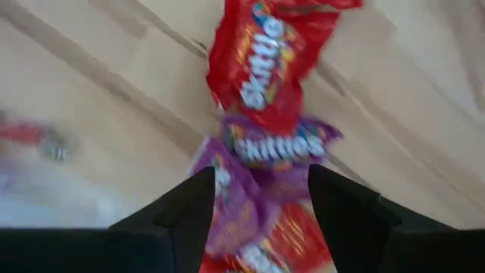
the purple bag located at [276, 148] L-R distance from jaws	1 cm to the right
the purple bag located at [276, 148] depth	15 cm
